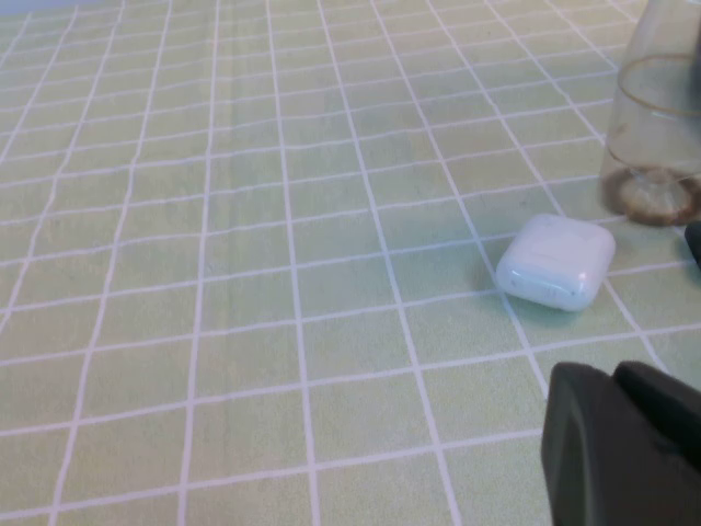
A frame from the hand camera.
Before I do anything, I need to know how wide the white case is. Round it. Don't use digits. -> Four centimetres.
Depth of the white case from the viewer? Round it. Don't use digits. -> Twenty-nine centimetres.
